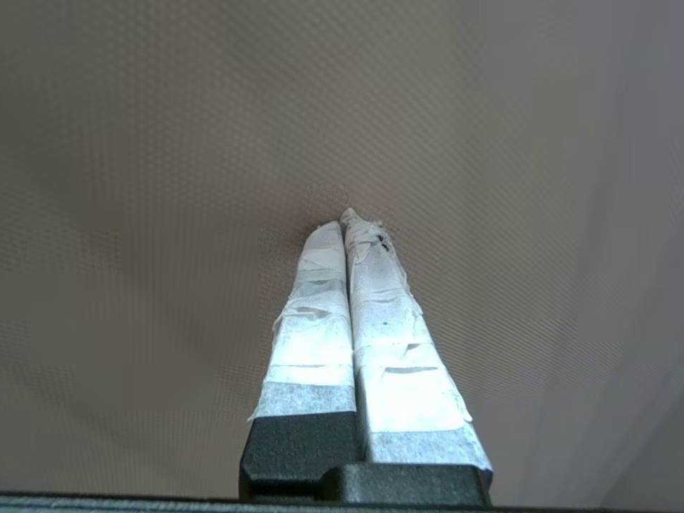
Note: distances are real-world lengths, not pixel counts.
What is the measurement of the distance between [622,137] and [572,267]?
74 millimetres

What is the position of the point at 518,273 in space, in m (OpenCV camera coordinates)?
(0.091, 0.009, 0.244)

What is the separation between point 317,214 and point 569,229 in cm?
13.2

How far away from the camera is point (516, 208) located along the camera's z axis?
0.719ft

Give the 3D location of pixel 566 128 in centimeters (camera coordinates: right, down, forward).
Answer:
(9.5, -5.4, 20.2)

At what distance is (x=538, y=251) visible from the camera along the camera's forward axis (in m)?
0.241

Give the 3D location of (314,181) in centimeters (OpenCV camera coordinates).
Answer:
(-1.1, -3.0, 18.3)

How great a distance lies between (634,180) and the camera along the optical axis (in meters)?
0.227

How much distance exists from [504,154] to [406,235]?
0.174ft

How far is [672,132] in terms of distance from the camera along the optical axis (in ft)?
0.715

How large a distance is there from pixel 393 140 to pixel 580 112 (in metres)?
0.085

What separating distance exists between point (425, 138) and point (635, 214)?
0.137 m

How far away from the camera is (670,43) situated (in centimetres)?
18.9

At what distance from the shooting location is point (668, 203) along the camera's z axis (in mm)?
245

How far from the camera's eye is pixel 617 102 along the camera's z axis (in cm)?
20.1

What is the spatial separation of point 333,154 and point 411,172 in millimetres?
35

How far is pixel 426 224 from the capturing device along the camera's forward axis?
20.4 centimetres

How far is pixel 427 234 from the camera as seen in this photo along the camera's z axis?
20.6 centimetres
